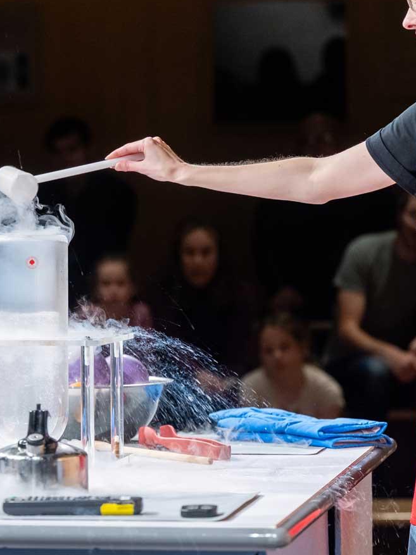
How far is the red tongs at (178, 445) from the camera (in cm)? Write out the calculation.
Endpoints: (137, 432), (230, 450)
Actual span ~ 15.5 cm
Span in pixels = sqrt((230 - 137)**2 + (450 - 432)**2) = 95 px
Focal length ~ 2700 px
Distance = focal length * actual span / span in pixels = 2700 * 15.5 / 95 = 440.5 cm
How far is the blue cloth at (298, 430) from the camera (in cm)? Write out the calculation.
Endpoints: (209, 419), (385, 431)
Actual span ~ 31.3 cm
Span in pixels = sqrt((385 - 209)**2 + (431 - 419)**2) = 176 px
Distance = focal length * actual span / span in pixels = 2700 * 31.3 / 176 = 480.2 cm
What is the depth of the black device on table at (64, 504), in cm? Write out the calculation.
Endpoints: (2, 505), (143, 505)
Actual span ~ 17.6 cm
Span in pixels = 143 - 2 = 141 px
Distance = focal length * actual span / span in pixels = 2700 * 17.6 / 141 = 337.0 cm
